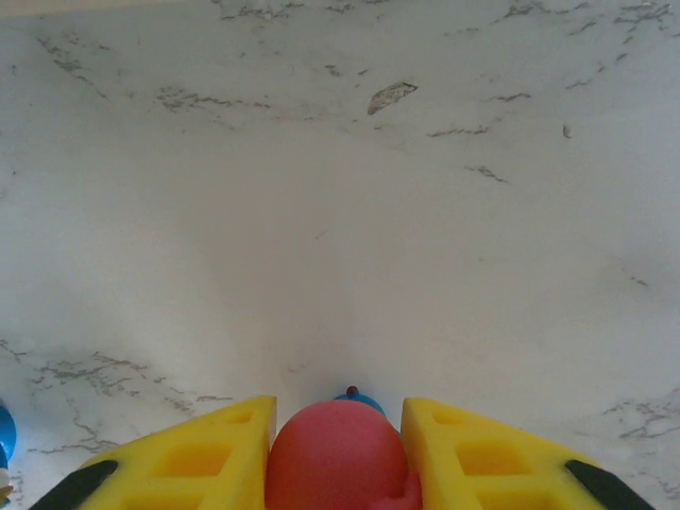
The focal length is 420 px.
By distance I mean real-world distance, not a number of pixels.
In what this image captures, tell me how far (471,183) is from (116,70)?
0.101m

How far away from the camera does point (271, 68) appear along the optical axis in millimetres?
112

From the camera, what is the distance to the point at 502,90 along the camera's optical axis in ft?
0.368

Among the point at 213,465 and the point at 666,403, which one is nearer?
the point at 213,465

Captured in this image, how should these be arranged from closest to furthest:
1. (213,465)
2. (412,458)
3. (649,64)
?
1. (213,465)
2. (412,458)
3. (649,64)

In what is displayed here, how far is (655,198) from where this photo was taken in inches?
4.45

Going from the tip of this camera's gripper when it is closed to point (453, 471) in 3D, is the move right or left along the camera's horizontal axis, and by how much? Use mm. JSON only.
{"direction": "right", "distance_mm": 17}

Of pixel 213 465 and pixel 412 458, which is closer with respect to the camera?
pixel 213 465

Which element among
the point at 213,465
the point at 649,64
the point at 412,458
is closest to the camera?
the point at 213,465

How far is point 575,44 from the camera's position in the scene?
0.366 feet

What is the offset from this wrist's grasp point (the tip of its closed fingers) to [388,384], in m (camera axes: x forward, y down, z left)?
(0.023, -0.001, -0.013)

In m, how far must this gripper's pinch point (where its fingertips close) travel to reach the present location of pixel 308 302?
0.034

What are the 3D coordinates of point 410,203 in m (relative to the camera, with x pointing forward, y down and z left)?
(0.114, -0.015, -0.019)

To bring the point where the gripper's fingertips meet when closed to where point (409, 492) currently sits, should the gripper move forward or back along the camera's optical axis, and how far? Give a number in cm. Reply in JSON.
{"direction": "back", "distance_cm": 1.9}

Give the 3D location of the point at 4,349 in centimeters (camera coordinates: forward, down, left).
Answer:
(11.6, 2.5, 9.4)

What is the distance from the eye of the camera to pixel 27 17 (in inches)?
4.42

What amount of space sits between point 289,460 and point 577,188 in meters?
0.100

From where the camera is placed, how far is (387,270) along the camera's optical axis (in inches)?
4.50

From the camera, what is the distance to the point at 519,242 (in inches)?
4.48

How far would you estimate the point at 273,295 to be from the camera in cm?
11.5

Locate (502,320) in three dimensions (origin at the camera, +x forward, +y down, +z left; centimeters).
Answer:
(11.5, 1.7, -4.5)

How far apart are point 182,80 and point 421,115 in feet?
0.215

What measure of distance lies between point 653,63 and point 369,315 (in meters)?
0.102

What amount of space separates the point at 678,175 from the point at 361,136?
8.7 cm

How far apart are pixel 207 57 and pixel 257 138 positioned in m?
0.026

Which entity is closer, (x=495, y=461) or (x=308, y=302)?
(x=495, y=461)

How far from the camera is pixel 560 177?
0.113m
